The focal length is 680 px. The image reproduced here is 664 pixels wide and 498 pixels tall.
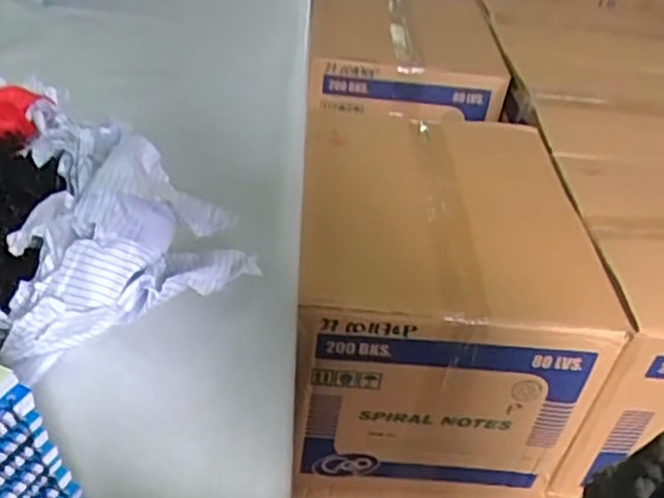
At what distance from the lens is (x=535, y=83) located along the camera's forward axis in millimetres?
1077

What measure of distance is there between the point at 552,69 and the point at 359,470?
2.422 ft

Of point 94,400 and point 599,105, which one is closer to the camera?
point 94,400

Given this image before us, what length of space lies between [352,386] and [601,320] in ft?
0.838

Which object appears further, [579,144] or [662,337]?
[579,144]

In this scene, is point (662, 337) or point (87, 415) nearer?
point (87, 415)

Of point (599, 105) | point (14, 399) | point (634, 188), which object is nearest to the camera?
point (14, 399)

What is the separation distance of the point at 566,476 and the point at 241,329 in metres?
0.472

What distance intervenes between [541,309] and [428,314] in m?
0.114

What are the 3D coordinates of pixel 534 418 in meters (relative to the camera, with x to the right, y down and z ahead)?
(0.218, 0.183, 0.731)

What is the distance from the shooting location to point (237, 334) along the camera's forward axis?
55.0 cm

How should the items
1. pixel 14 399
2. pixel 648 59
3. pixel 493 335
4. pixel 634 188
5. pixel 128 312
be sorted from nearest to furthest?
pixel 14 399
pixel 128 312
pixel 493 335
pixel 634 188
pixel 648 59

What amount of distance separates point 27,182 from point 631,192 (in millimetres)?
746

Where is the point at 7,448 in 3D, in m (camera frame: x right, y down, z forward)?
(-0.155, 0.095, 0.320)

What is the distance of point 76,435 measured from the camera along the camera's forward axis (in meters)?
0.457

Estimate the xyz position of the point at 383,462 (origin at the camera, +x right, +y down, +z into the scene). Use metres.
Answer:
(0.061, 0.250, 0.792)

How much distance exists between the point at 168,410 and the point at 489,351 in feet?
1.084

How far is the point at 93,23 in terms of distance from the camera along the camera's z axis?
3.792 ft

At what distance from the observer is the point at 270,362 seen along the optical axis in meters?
0.541

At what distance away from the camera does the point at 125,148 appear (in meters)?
0.510

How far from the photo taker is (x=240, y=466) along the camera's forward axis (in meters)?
0.458

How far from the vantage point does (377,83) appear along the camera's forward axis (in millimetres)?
1111

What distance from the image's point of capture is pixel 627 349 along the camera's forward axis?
674mm
